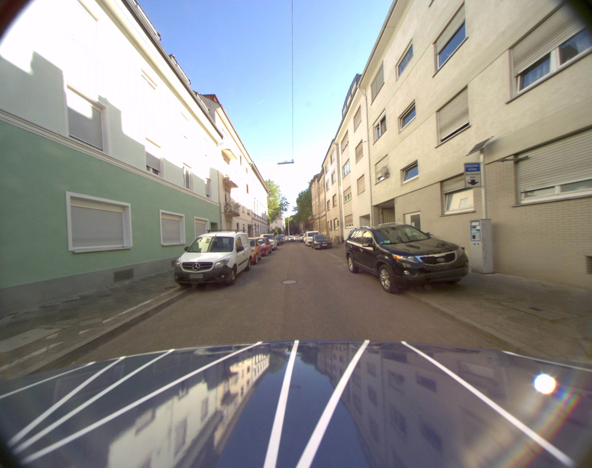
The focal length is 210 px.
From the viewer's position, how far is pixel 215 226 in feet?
55.1

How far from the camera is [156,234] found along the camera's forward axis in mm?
9291

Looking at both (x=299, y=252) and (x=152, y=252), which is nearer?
(x=152, y=252)

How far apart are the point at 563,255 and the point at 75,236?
12335mm

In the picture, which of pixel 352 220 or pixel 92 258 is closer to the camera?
pixel 92 258

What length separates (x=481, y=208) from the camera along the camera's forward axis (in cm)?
648

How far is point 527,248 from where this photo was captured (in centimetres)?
527

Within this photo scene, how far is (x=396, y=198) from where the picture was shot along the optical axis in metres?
11.7

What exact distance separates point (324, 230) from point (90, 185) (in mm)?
36148

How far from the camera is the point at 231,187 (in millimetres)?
20602

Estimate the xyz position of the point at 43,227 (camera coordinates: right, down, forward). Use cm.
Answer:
(-624, -20, 512)

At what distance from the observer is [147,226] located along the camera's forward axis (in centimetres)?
874

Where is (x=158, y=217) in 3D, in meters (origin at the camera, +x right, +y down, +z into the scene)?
(-6.30, -0.84, 9.43)

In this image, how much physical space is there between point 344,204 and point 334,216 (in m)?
4.69

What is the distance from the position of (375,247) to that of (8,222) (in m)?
8.58

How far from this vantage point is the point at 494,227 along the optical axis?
6.10 m

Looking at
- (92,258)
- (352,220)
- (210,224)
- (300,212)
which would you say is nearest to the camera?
(92,258)

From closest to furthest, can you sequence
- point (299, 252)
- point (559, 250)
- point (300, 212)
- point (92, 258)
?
point (559, 250) → point (92, 258) → point (299, 252) → point (300, 212)

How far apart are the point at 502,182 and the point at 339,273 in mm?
5783

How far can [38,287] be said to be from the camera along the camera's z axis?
4934 millimetres

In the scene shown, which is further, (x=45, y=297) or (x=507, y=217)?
(x=507, y=217)

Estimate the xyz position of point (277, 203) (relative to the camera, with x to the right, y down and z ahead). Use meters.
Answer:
(-5.56, -9.56, 59.68)

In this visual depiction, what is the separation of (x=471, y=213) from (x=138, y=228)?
12.2 metres
